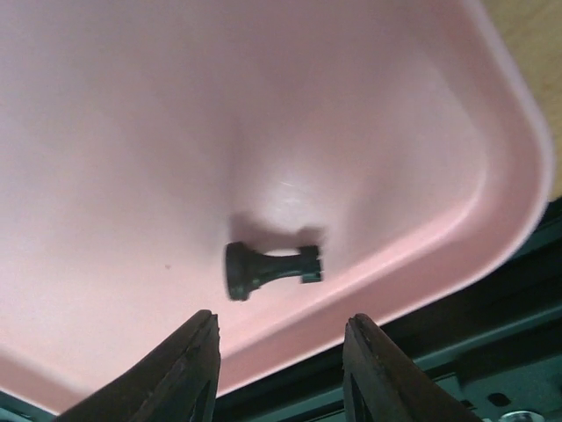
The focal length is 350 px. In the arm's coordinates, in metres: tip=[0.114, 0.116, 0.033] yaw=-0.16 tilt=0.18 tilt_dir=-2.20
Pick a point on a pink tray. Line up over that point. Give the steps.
Pink tray: pixel (373, 129)
Where the gripper would land: (290, 283)
Gap right in the picture ≈ 0.020 m
Gap up in the picture ≈ 0.050 m
Picture right, in the arm's axes = (cos(yaw), sin(yaw)) = (cos(-0.16), sin(-0.16)) = (0.987, -0.159)
Picture up, in the arm's axes = (-sin(yaw), cos(yaw)) = (0.159, 0.987)
Move = gap right * picture right + gap up * picture up = 0.020 * (0.987, -0.159) + 0.050 * (0.159, 0.987) = (0.028, 0.046) m
Target = tip + move = (0.114, 0.116) + (0.028, 0.046) = (0.142, 0.162) m
Distance to move = sqrt(0.028^2 + 0.046^2) = 0.054 m
Lined up before the move (within 0.02 m)? 0.054 >= 0.02, so no
